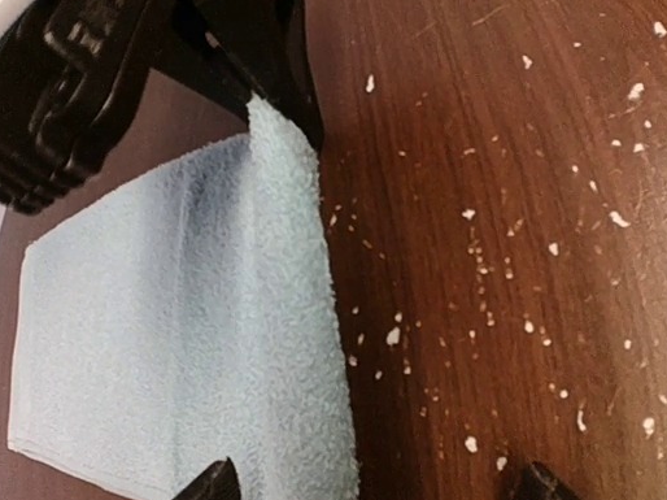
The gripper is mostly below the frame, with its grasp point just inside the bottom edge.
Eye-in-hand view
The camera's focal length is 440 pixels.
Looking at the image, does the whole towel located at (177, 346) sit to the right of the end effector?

No.

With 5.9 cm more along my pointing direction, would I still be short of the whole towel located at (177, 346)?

Yes.

